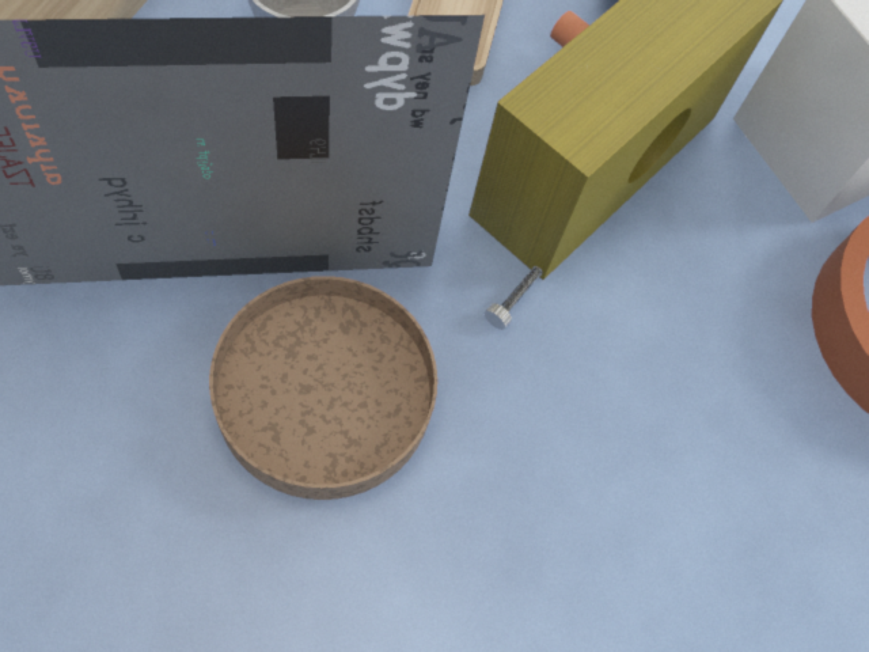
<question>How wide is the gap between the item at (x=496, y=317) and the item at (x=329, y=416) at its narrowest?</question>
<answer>Approximately 3 cm</answer>
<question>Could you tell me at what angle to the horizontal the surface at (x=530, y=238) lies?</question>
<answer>Approximately 90°</answer>
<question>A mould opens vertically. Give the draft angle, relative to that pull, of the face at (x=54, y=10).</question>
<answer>Approximately 0°</answer>
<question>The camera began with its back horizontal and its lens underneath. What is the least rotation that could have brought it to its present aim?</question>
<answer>Approximately 25°</answer>
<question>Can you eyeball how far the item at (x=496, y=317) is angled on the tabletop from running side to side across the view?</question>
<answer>Approximately 52°</answer>
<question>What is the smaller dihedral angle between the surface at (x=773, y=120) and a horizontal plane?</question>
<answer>Approximately 90°</answer>
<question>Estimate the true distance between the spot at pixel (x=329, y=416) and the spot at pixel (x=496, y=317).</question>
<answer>Approximately 7 cm</answer>
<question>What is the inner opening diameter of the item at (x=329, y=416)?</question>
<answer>Approximately 7 cm</answer>
